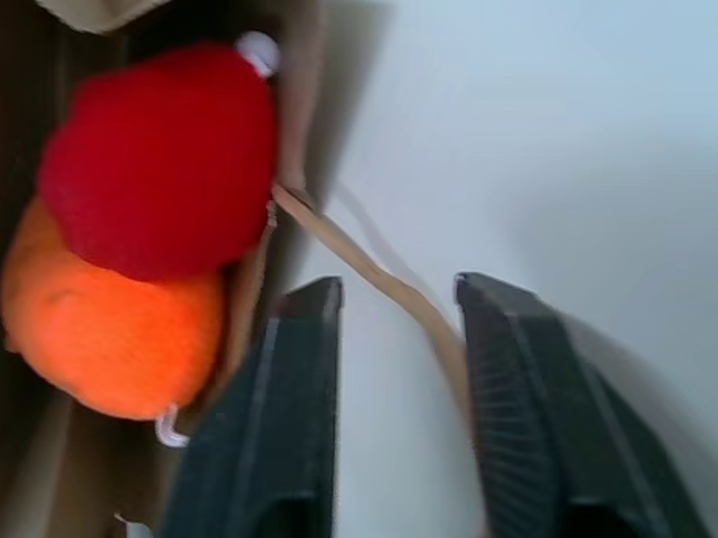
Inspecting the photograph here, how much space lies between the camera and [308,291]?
9.0cm

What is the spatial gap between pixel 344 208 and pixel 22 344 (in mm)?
96

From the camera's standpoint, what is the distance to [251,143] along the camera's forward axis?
15.1cm

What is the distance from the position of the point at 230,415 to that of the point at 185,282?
0.104 meters

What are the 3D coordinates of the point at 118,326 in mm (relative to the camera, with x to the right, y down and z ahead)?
(-62, 15, 160)

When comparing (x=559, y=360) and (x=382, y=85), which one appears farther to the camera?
(x=382, y=85)

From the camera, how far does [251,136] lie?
5.93 inches

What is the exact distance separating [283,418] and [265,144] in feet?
0.335

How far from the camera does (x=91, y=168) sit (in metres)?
0.141

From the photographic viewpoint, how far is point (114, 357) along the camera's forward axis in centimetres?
16.2

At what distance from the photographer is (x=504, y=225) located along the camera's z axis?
4.51 inches

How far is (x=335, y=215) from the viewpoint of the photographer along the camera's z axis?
6.59 inches

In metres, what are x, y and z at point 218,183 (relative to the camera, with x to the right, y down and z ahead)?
(-0.034, -0.021, 0.148)

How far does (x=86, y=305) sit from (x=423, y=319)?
0.294 feet

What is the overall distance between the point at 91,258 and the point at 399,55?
3.65 inches

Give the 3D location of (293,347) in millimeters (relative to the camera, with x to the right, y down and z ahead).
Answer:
(-8, 9, 74)

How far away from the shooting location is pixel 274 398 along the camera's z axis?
0.068 metres

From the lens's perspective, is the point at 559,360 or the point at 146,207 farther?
the point at 146,207

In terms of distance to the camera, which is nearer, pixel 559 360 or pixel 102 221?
pixel 559 360

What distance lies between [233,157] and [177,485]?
0.100 metres

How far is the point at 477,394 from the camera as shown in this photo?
0.086 metres
